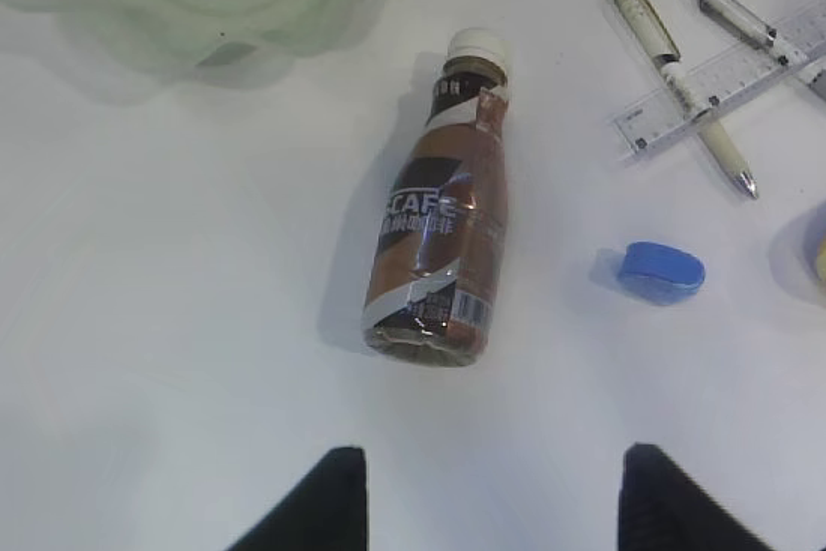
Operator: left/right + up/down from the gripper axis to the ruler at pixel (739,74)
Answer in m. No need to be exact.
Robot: 0.14 m to the right / 0.04 m up
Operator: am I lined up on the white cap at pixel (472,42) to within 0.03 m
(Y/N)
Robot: N
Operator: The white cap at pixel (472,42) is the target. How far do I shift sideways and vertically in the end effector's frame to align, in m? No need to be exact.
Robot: 0.01 m to the left / 0.06 m up
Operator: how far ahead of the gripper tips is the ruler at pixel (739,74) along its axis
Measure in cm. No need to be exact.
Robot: 33 cm
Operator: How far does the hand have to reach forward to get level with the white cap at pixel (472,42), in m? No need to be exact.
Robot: 0.29 m
